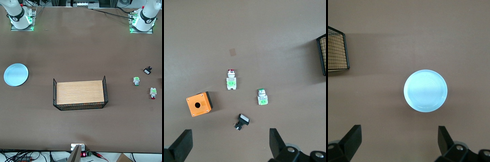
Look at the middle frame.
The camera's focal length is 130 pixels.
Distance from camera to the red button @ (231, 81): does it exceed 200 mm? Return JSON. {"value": true}
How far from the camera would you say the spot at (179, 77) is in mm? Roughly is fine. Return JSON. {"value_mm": 549}
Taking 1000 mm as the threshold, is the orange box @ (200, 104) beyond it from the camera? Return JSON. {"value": false}
